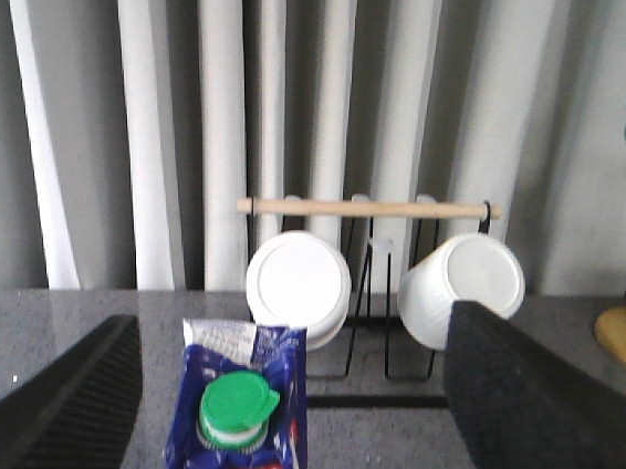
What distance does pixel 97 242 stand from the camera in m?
0.654

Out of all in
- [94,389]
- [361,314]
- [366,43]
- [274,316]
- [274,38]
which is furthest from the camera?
[361,314]

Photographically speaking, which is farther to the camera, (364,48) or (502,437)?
(364,48)

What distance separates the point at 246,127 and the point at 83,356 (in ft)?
1.802

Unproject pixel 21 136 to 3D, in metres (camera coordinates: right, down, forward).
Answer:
(-0.336, -0.113, 0.621)

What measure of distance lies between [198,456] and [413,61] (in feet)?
1.532

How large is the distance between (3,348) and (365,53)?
1.602 feet

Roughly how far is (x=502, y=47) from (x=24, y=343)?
0.595 meters

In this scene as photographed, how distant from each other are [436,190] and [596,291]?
25.6 centimetres

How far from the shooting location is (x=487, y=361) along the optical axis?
0.094m

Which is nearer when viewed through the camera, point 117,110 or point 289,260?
point 289,260

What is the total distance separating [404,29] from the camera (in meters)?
0.564

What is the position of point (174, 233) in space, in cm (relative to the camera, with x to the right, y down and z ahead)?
(-16.6, -0.1, 64.7)

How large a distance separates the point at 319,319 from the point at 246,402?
0.195 meters

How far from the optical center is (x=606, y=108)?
633mm

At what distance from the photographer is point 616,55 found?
60.9 centimetres

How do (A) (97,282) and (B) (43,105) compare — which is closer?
(B) (43,105)

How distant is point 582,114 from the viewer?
643 mm

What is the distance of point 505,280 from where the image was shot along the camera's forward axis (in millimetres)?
450

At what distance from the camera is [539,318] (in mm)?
673

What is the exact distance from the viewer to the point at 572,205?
688mm

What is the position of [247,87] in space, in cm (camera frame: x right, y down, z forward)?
(-7.3, -16.1, 59.0)

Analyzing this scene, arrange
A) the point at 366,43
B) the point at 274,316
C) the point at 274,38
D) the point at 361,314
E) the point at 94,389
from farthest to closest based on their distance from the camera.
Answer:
the point at 361,314
the point at 366,43
the point at 274,38
the point at 274,316
the point at 94,389
